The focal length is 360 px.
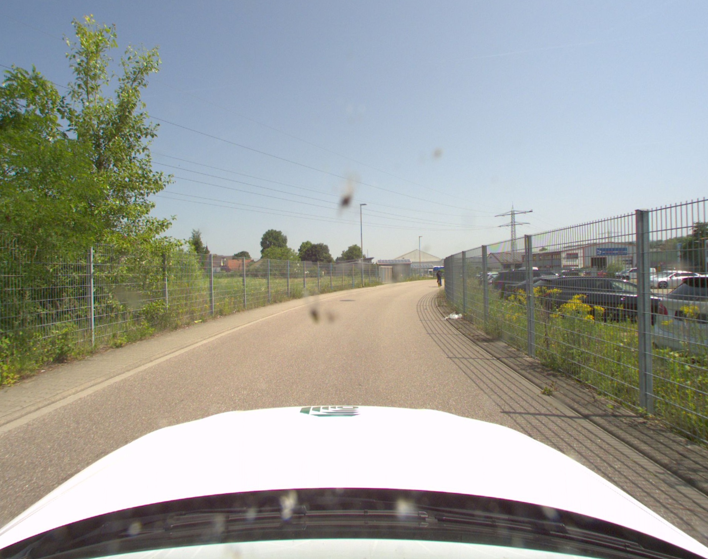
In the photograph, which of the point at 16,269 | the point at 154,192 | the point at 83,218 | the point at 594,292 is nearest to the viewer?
the point at 594,292

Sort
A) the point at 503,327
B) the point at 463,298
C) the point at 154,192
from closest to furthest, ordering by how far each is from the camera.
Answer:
the point at 503,327 < the point at 154,192 < the point at 463,298

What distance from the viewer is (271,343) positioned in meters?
7.51

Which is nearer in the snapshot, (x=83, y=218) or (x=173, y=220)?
(x=83, y=218)

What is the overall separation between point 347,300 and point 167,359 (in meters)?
12.8

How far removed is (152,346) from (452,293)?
10568mm

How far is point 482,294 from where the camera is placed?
9.06 m

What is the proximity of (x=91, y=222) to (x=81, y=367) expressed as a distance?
263 cm

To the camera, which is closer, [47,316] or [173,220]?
[47,316]

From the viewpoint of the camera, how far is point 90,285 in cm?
747

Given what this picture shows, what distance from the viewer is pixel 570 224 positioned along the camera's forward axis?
5.10m

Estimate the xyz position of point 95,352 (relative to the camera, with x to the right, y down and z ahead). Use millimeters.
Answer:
(-4777, 1327, 6254)

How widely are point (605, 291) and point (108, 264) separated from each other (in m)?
8.62

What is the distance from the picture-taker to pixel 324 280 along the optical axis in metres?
29.2

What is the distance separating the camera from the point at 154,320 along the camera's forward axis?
29.9 ft

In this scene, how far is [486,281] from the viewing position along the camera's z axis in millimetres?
8851

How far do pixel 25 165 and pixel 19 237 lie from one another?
1.50 metres

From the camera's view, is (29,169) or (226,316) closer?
(29,169)

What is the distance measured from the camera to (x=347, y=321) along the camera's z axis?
1099cm

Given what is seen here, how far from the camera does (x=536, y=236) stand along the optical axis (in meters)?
6.07

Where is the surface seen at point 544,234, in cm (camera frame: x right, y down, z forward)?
(293, -70, 583)

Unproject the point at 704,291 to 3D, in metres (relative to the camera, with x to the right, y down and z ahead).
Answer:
(2.90, 0.09, 3.25)

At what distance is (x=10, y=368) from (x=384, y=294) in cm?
2010
